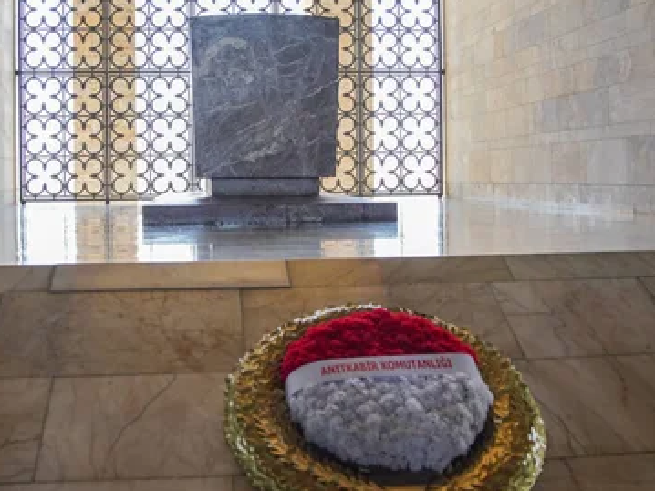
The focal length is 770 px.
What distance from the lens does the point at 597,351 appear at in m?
2.89

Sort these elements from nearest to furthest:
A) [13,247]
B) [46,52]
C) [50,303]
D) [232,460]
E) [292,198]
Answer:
[232,460]
[50,303]
[13,247]
[292,198]
[46,52]

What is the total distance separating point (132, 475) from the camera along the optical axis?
2218 millimetres

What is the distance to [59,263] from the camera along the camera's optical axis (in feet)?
10.2

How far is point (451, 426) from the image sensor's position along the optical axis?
214cm

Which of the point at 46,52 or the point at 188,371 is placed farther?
the point at 46,52

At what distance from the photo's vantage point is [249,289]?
3003 millimetres

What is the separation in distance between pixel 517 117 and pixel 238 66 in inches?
152

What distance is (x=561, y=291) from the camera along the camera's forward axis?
10.4 ft

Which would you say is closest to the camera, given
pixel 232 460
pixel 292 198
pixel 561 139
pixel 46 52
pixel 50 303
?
pixel 232 460

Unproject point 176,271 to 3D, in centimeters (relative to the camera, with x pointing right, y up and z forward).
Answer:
(-62, -10, 311)

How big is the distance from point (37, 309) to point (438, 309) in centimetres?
152

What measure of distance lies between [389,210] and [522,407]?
4045mm

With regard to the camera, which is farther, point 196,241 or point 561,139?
point 561,139

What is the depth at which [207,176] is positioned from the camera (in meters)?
6.40

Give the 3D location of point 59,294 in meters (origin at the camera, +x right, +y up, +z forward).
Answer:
(-1.02, -0.19, 2.88)

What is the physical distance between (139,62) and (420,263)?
25.1 ft

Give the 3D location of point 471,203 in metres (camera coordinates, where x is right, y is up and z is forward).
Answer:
(1.64, 0.49, 9.02)

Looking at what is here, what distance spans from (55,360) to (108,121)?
25.2 feet

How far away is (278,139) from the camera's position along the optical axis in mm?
6408

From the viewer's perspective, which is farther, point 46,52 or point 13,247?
point 46,52

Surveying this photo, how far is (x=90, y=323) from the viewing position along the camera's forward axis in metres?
2.76

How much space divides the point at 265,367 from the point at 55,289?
0.98 metres
